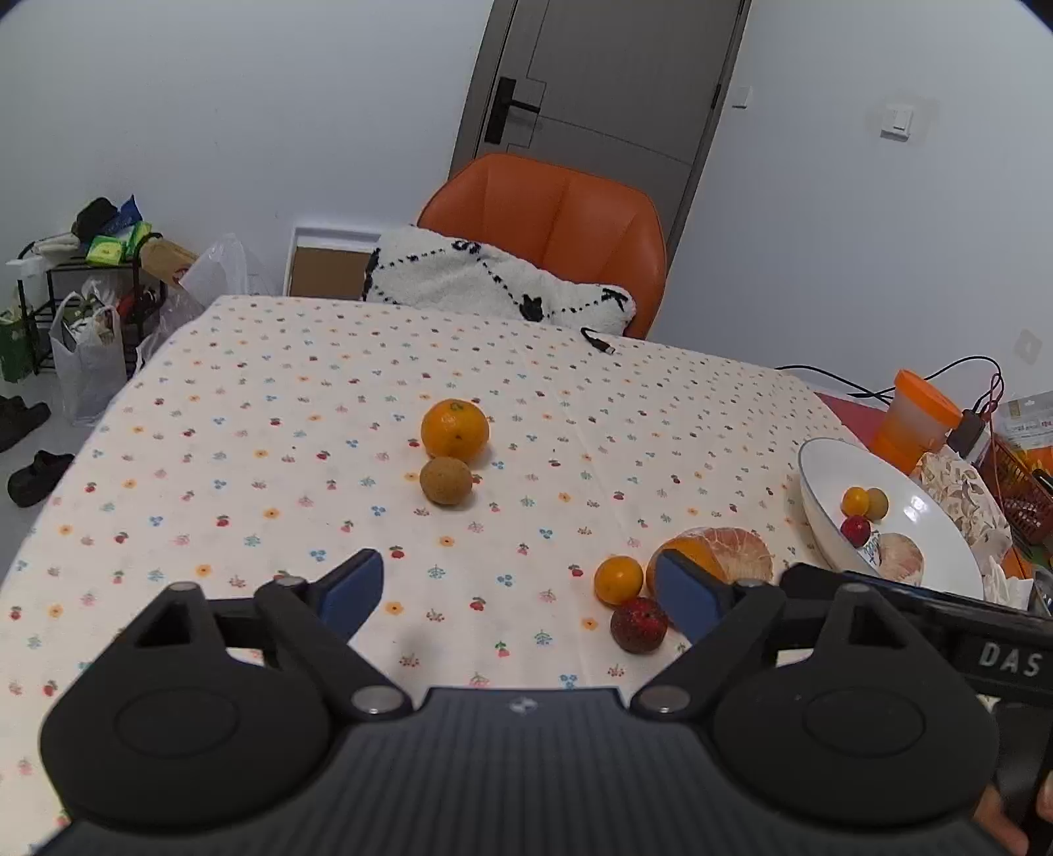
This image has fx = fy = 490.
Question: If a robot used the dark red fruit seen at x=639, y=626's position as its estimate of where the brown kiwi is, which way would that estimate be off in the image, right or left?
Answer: Right

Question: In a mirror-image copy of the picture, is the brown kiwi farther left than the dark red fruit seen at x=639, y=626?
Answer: No

